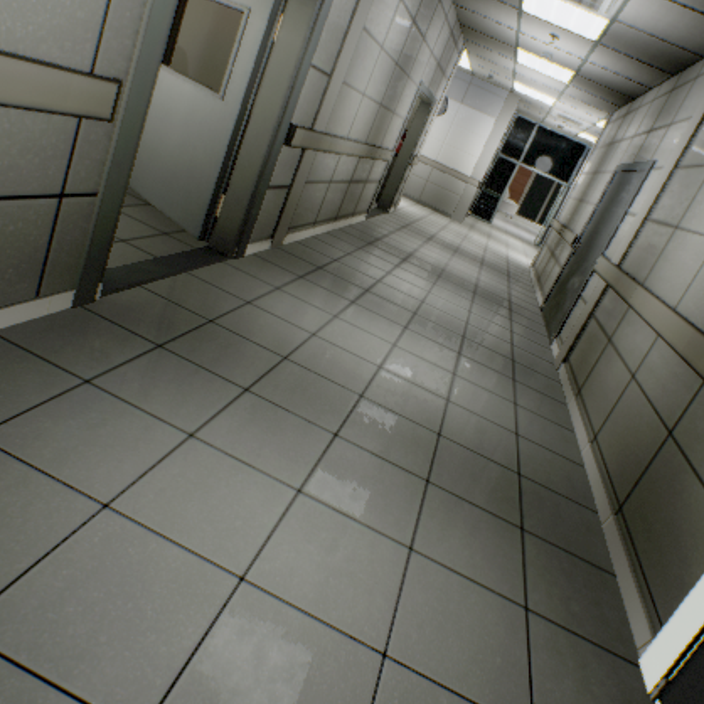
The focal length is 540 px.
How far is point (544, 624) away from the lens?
2.11 meters

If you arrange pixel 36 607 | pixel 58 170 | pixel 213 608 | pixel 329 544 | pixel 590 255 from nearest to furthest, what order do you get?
pixel 36 607 → pixel 213 608 → pixel 329 544 → pixel 58 170 → pixel 590 255

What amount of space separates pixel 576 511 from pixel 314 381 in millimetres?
1615

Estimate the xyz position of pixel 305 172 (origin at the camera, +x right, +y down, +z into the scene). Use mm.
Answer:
(-413, -1674, 4913)

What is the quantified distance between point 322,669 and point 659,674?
1270 mm

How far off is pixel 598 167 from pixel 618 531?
7.19 metres

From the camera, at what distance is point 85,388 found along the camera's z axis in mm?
2332

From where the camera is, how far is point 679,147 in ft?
14.3

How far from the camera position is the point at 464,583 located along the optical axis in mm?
2142

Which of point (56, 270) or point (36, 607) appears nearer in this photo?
point (36, 607)

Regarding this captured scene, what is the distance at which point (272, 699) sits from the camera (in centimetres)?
152

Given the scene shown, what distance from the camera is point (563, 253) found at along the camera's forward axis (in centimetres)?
783

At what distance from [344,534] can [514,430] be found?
71.3 inches

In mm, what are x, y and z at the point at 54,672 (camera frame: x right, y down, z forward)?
(-687, 743, 1398)

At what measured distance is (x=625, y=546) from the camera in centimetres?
261

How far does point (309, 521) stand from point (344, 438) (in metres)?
0.63

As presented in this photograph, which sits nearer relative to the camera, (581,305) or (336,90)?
(336,90)

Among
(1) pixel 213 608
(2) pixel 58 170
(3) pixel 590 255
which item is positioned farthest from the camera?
(3) pixel 590 255

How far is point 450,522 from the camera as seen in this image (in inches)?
96.2

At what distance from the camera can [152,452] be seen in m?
2.15

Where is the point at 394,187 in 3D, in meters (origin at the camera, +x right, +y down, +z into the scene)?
(0.82, -3.04, 9.64)

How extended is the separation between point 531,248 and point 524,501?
13.3 m

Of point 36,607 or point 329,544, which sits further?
point 329,544
